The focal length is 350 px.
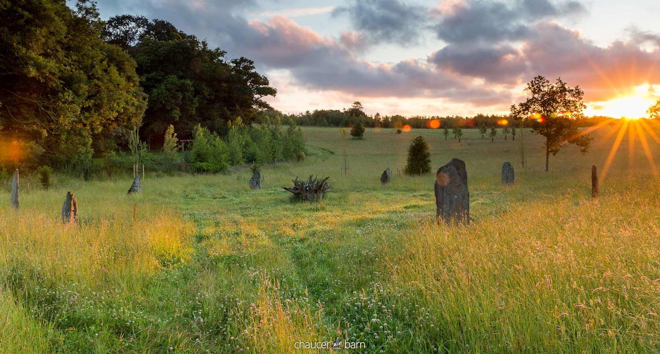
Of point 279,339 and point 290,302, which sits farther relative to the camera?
point 290,302

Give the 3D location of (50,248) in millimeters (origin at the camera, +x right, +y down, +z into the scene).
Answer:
(-5135, 1313, 6336)

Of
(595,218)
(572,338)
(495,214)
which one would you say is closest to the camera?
(572,338)

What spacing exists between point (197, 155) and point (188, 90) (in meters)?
10.7

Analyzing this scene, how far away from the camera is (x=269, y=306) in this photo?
162 inches

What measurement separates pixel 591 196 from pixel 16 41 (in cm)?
2386

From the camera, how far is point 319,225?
10.3m

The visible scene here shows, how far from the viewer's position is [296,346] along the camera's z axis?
3.40 meters

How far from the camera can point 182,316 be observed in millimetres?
4426

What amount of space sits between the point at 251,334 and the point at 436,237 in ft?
14.3

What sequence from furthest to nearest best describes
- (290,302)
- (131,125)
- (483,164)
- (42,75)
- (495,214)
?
(483,164) → (131,125) → (42,75) → (495,214) → (290,302)

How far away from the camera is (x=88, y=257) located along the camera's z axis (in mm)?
6004

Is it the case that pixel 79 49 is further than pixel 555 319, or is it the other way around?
pixel 79 49

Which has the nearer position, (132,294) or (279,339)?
(279,339)

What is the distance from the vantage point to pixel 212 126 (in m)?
43.8

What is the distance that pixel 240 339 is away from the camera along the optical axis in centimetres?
372

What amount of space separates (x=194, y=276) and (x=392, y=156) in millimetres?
53687

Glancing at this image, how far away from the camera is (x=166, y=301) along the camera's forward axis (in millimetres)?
4891

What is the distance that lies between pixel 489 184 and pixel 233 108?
3603cm

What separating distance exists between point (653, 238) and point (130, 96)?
24.5m

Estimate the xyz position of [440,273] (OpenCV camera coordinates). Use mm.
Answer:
(1622, 1409, 5051)

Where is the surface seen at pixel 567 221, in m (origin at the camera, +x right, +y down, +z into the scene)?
(5.11, 0.96, 7.41)

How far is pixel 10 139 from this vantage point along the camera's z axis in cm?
1861
